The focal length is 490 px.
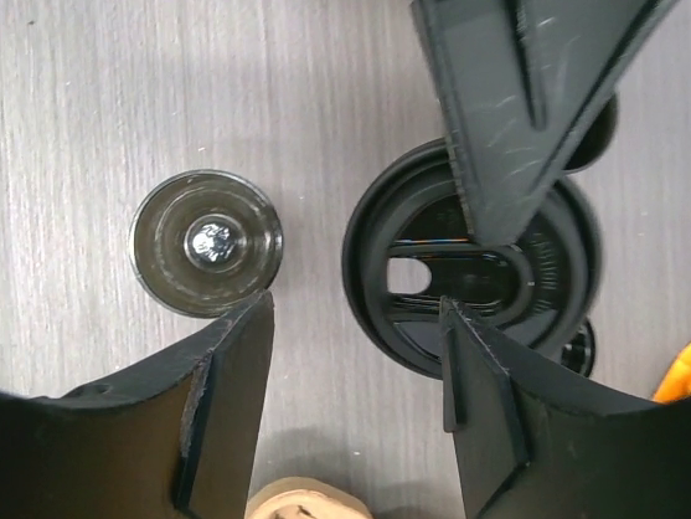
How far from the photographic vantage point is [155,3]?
368 mm

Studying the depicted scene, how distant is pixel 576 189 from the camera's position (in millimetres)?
153

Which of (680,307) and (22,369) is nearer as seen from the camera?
(22,369)

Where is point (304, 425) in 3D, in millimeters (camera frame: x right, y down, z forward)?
(-34, 137, 406)

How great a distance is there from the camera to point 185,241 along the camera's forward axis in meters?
0.281

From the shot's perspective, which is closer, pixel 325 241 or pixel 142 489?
pixel 142 489

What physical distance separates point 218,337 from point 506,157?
8.9cm

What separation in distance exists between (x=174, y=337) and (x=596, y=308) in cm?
38.6

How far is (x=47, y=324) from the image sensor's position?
36.1 centimetres

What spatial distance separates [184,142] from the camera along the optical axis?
377mm

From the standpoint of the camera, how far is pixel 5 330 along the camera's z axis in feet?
1.166

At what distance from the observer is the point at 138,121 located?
0.369 m

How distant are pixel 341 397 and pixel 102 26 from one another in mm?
343

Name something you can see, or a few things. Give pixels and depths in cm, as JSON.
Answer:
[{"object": "lid", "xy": [550, 276], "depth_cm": 15.6}]

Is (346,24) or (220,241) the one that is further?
(346,24)

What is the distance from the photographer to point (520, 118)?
0.128 meters

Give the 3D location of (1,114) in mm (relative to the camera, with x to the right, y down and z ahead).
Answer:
(-244, -103, 349)

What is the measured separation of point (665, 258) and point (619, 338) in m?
0.097
